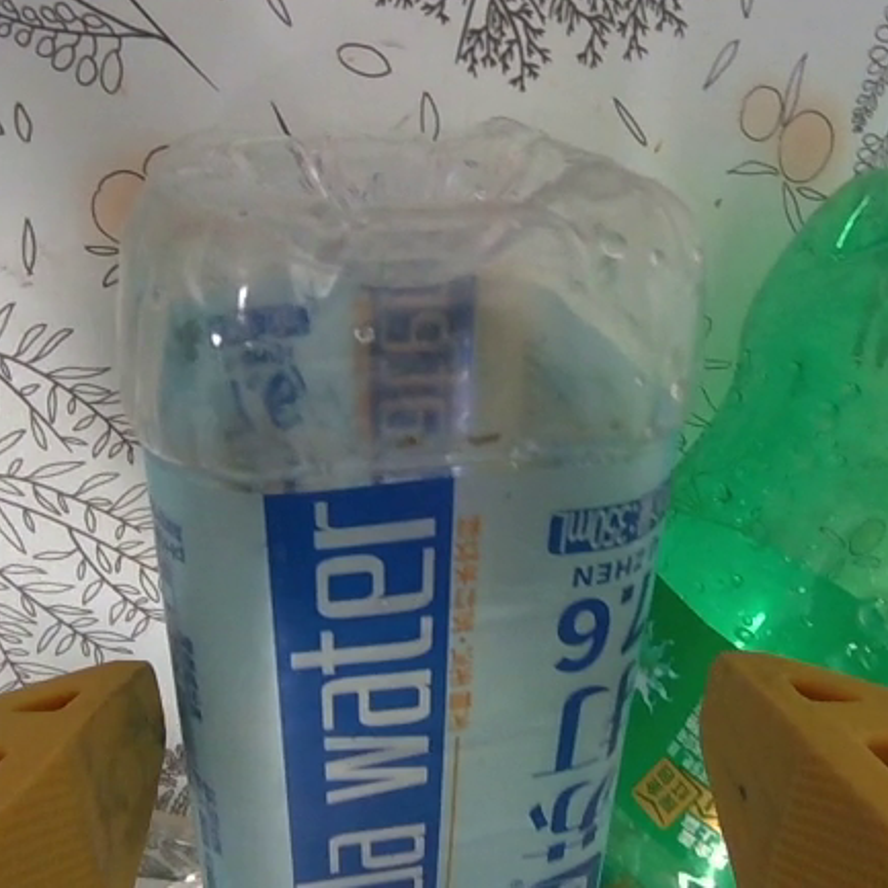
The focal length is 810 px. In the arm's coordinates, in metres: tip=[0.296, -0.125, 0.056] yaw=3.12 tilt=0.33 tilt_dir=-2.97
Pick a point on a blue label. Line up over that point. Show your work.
Blue label: at (364, 770)
Spot straight below the gripper: (432, 696)
Gap right in the picture: about -0.010 m
Gap up in the picture: about -0.001 m
Picture right, in the arm's axes = (cos(yaw), sin(yaw)) = (cos(3.12), sin(3.12)) = (-1.000, 0.022)
Picture up, in the arm's axes = (-sin(yaw), cos(yaw)) = (-0.022, -1.000)
Move = gap right * picture right + gap up * picture up = -0.010 * (-1.000, 0.022) + (-0.001) * (-0.022, -1.000) = (0.010, 0.001) m
Goal = tip + move = (0.296, -0.125) + (0.010, 0.001) = (0.306, -0.124) m
Distance to move = sqrt(0.010^2 + 0.001^2) = 0.010 m
Lined up already (within 0.02 m)? 0.010 < 0.02, so yes
